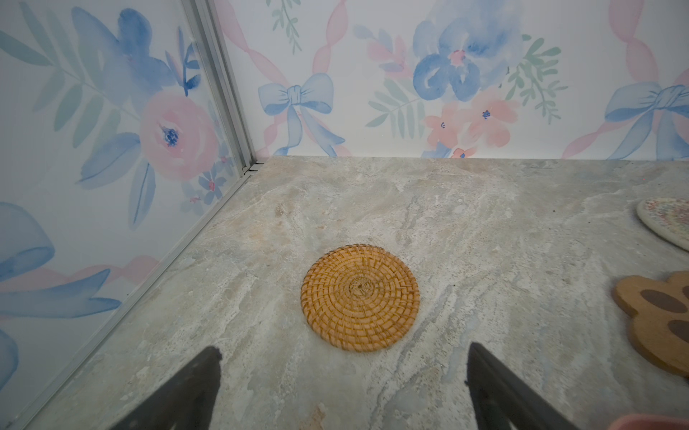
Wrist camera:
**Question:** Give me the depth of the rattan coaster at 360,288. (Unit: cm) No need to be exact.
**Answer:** 22

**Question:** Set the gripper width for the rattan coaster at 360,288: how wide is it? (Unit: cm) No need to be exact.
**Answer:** 10

